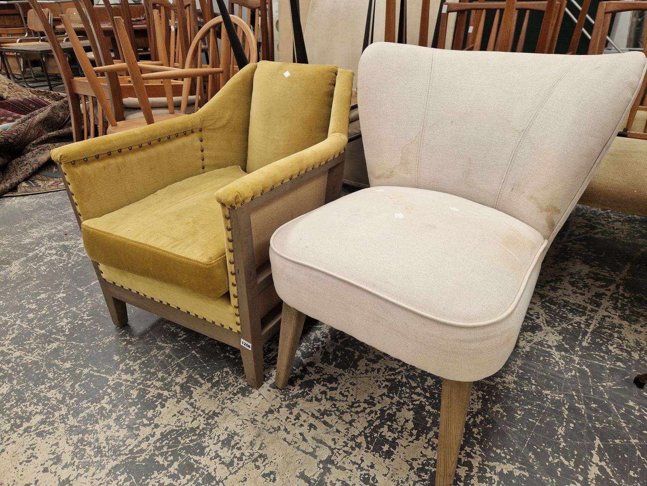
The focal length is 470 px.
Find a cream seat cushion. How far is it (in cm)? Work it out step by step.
Position in the image: (413, 276)
Endpoints: (271, 245), (528, 299)
Size in the image = √((528 − 271)² + (299 − 245)²) = 263 px
True size ≈ 56.8 cm
Depth = focal length × true size / size in the image = 470 × 56.8 / 263 = 101.5 cm
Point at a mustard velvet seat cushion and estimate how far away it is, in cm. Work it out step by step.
Position in the image: (169, 235)
Endpoints: (86, 250), (222, 225)
Size in the image = √((222 − 86)² + (250 − 225)²) = 138 px
True size ≈ 37.5 cm
Depth = focal length × true size / size in the image = 470 × 37.5 / 138 = 127.7 cm
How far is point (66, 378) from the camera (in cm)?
137.5
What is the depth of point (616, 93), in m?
1.048
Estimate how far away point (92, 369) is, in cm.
140.2
